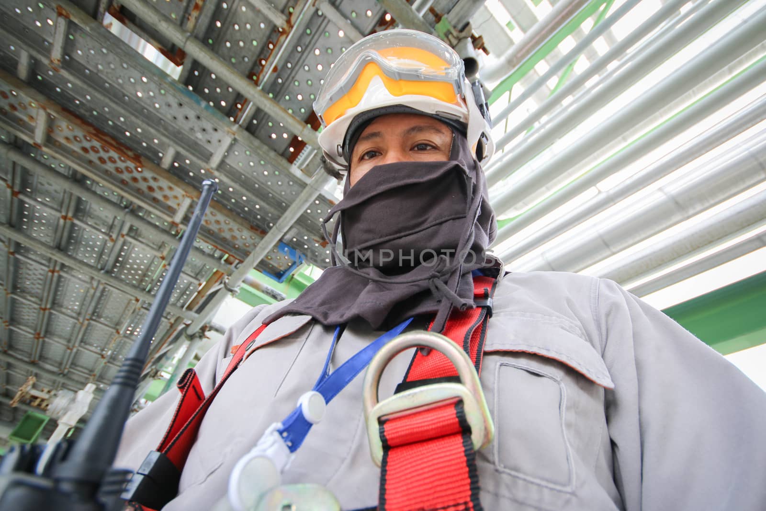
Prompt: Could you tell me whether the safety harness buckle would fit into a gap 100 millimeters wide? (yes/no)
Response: yes

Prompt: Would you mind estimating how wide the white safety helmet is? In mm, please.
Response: about 212 millimeters

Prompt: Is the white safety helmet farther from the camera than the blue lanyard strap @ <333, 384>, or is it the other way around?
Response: the white safety helmet

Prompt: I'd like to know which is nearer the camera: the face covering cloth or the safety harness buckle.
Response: the safety harness buckle

